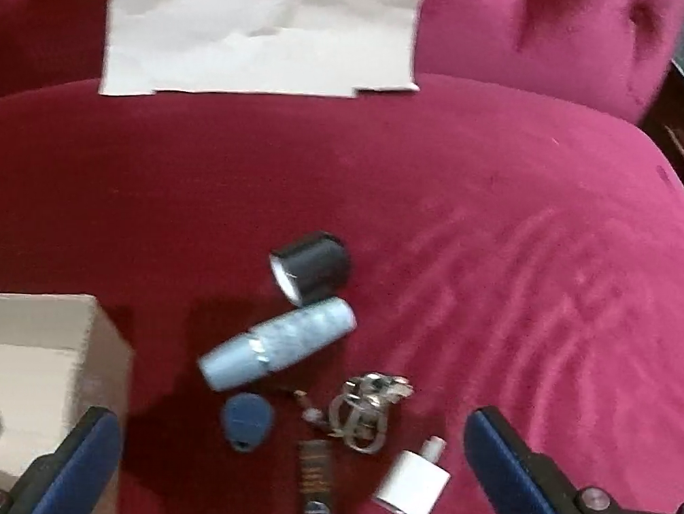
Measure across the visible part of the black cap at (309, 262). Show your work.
Real size ≈ 3.7 cm
Edge pixels: (299, 239), (326, 298)
Size in the image = √((326 - 299)² + (298 - 239)²) = 65 px
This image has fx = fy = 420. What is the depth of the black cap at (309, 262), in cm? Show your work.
Depth = focal length × real size / size in the image = 420 × 3.7 / 65 = 23.9 cm
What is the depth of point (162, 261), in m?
0.27
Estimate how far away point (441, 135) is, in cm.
33.5
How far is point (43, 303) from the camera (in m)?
0.18
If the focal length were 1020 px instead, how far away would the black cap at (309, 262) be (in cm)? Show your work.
Depth = focal length × real size / size in the image = 1020 × 3.7 / 65 = 58.1 cm
